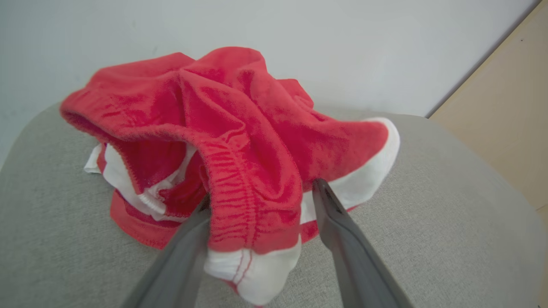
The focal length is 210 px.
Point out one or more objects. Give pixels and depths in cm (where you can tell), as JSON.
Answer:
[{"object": "grey sofa", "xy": [449, 222], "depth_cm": 25.2}, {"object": "red jersey", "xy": [239, 141]}]

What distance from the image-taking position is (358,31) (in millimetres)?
463

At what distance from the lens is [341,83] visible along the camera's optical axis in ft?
1.83

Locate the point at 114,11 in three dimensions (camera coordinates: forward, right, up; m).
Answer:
(0.287, -0.231, 0.232)

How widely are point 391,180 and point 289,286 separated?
8.19 inches

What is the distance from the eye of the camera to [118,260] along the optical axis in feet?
0.45

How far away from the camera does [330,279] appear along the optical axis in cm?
16.2

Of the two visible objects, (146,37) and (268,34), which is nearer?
(146,37)

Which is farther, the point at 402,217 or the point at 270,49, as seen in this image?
the point at 270,49

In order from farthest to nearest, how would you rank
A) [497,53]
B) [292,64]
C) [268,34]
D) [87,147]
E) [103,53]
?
[497,53] > [292,64] > [268,34] > [103,53] > [87,147]

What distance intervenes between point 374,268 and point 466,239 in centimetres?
27.9

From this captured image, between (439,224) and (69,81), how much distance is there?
23.07 inches

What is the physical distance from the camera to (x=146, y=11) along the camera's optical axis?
0.30 metres

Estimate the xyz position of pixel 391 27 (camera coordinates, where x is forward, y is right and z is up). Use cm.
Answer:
(46.8, 27.7, 33.3)

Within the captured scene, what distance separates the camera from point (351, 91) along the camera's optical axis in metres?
0.59

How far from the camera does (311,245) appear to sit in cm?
17.6

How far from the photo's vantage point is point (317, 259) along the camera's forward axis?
0.17 metres

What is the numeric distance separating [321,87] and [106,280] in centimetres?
56.0
